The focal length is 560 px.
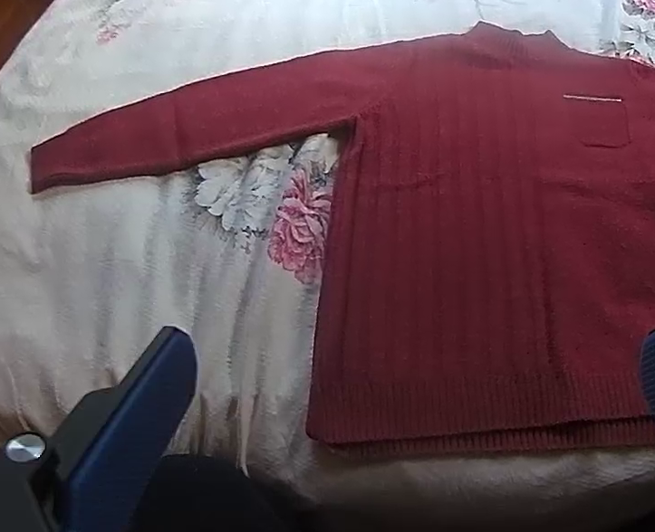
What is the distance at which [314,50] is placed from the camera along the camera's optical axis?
31.38 inches

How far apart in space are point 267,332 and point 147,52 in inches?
20.51

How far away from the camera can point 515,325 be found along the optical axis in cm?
53.4

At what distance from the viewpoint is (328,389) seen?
1.700ft

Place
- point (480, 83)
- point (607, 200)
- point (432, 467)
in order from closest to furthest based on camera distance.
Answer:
1. point (432, 467)
2. point (607, 200)
3. point (480, 83)

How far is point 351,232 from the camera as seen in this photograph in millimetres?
597

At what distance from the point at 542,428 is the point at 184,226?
43.3cm

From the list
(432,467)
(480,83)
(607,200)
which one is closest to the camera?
(432,467)

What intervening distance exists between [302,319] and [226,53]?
0.456 metres

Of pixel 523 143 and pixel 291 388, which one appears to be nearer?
pixel 291 388

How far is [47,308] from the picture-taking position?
1.886 ft

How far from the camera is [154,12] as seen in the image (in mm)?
874

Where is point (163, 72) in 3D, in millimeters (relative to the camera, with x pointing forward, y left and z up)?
(778, 252, 276)

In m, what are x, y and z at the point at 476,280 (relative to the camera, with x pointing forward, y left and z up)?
(0.562, -0.152, -0.016)

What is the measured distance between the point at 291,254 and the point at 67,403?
0.288 meters

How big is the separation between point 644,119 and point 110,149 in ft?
2.351

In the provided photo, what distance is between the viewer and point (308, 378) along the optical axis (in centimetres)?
53.4

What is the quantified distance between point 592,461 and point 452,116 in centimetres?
45.0

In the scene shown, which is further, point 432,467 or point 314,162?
point 314,162

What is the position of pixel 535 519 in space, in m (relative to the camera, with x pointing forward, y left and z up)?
(0.501, -0.196, -0.266)

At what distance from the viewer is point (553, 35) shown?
78.2 centimetres

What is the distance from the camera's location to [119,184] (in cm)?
66.1

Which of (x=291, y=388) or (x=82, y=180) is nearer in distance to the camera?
(x=291, y=388)
